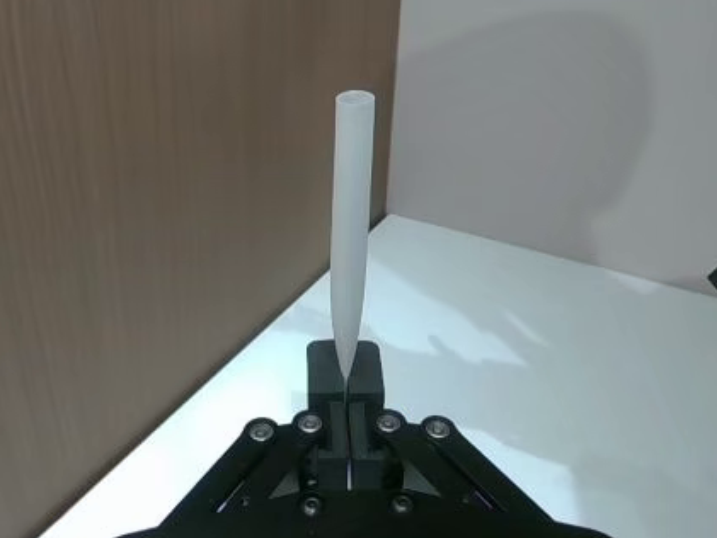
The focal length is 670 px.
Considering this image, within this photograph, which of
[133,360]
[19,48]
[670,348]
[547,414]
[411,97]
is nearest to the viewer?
[19,48]

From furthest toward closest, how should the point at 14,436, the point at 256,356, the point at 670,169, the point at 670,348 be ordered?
the point at 670,169 > the point at 670,348 > the point at 256,356 > the point at 14,436

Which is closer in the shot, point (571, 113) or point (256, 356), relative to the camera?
point (256, 356)

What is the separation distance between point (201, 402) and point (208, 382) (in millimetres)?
25

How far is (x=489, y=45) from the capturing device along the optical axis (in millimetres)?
686

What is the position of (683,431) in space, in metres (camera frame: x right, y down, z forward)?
(0.249, 0.124, 0.539)

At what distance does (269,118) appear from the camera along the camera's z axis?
53.0 cm

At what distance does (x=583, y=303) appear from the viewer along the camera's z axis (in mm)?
690

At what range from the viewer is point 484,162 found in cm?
75.3

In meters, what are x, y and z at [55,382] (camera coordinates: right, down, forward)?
(-0.179, 0.067, 0.391)

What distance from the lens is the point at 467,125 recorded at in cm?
73.9

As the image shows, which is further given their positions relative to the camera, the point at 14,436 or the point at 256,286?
the point at 256,286

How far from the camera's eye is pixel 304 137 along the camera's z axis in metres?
0.590

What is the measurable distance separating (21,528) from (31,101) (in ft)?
0.842

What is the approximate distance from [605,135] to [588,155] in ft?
0.090

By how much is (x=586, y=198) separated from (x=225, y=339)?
1.348 feet

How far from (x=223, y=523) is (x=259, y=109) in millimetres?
420

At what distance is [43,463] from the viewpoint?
0.402m

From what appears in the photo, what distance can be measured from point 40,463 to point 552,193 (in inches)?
22.12

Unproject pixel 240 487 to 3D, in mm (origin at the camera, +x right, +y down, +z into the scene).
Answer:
(-25, 46, 143)

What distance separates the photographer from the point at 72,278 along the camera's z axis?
37.9 centimetres

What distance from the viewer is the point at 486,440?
516mm

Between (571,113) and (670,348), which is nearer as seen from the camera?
(670,348)
